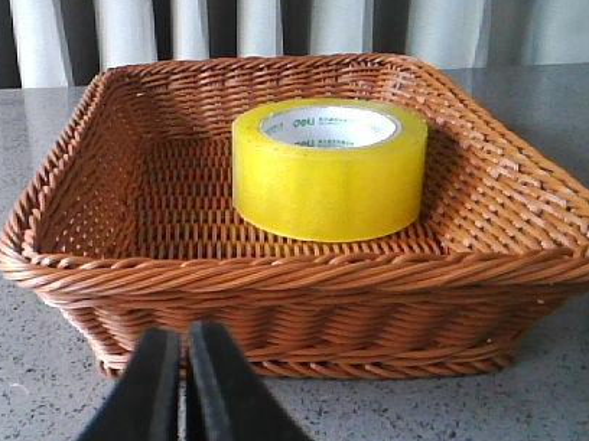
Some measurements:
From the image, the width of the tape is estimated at 4.1 inches.
